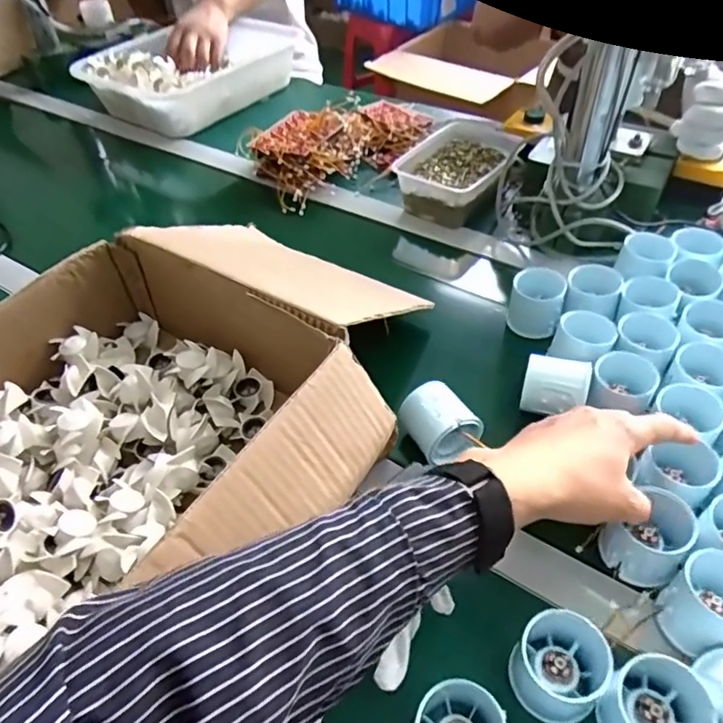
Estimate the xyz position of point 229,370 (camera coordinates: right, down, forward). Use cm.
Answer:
(-12.0, 0.8, 51.4)

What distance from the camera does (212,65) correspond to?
3.369ft

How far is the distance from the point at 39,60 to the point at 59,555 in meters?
1.199

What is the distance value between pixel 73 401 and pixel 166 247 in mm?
161

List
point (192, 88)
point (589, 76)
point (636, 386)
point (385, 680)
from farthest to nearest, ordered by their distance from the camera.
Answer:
1. point (192, 88)
2. point (589, 76)
3. point (636, 386)
4. point (385, 680)

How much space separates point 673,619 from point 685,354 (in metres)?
0.242

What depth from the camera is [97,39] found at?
1.201m

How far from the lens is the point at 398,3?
7.735 feet

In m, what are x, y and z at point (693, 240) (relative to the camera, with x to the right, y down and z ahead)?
(0.357, -0.130, 0.608)

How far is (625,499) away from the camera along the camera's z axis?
36.5cm

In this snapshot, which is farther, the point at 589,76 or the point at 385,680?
the point at 589,76

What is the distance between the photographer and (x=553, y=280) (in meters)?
0.580

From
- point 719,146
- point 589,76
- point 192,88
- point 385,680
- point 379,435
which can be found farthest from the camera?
point 192,88

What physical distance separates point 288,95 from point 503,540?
107.0 centimetres

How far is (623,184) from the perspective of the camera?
665 mm

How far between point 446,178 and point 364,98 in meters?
0.378

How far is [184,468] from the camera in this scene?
440 millimetres

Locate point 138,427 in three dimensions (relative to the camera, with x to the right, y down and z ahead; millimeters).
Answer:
(-184, 54, 467)

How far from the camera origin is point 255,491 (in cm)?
36.7

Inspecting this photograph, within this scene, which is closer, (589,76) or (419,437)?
(419,437)

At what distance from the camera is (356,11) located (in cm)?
250.5

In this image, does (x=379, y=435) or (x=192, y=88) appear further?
(x=192, y=88)

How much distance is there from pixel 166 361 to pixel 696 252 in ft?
1.833
